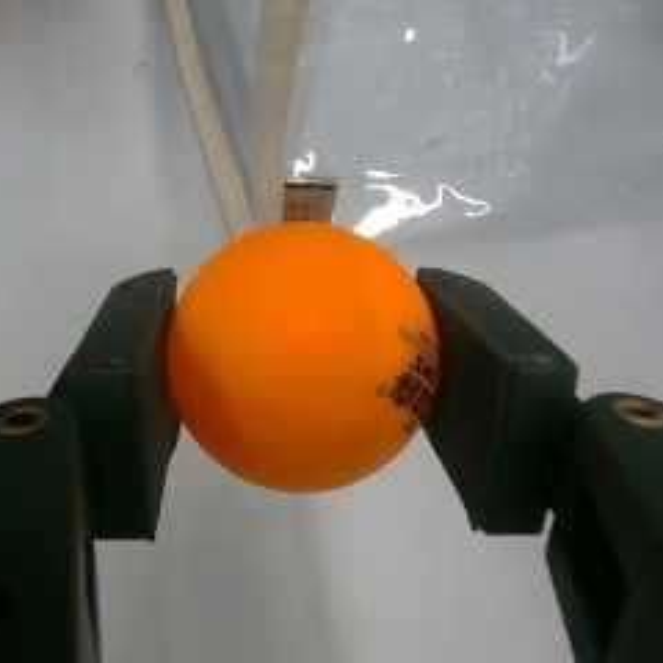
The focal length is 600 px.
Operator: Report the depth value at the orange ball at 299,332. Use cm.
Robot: roughly 9 cm
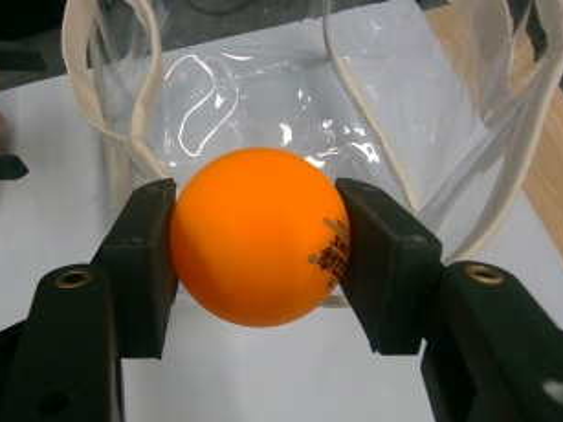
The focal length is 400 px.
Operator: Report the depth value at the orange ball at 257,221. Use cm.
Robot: roughly 9 cm
